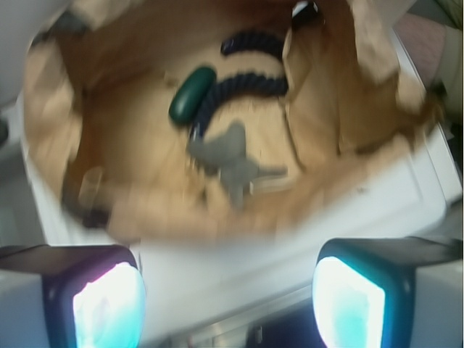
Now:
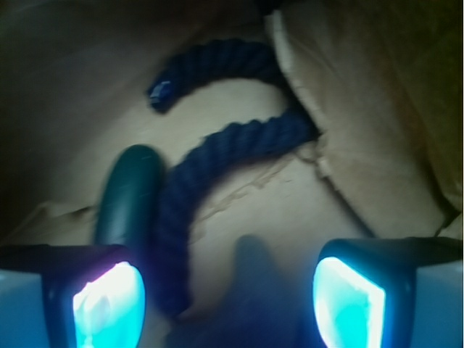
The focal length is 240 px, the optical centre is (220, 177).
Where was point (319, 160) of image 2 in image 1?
[285, 106]
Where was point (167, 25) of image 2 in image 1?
[244, 15]
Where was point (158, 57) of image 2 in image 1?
[234, 28]
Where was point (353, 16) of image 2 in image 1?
[332, 44]
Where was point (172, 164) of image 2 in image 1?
[219, 81]
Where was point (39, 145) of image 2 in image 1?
[166, 46]
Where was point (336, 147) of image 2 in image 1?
[298, 105]
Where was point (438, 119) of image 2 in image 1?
[343, 103]
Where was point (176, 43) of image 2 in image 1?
[245, 25]
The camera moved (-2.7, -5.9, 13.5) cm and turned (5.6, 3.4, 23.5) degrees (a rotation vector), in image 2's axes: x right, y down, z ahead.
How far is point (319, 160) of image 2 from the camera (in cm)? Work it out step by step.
Same point in image 1: (285, 106)
Lens distortion: small
With the camera's turn undone = (285, 106) rotated by (-5.6, -3.4, -23.5) degrees = (241, 115)
Shift in x = 241 - 319 = -78 px
Pixels from centre = 241 - 220 = 21 px
Depth = (focal length * move right - pixels from centre * move ahead) / shift = (240 * (-2.7) - 21 * 13.5) / (-78) = (-648 - 283.5) / (-78) = -931.5 / (-78) = 11.9 cm
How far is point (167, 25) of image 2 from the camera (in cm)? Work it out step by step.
Same point in image 1: (244, 15)
Lens distortion: too large to triangulate
Depth ~ 11.8 cm
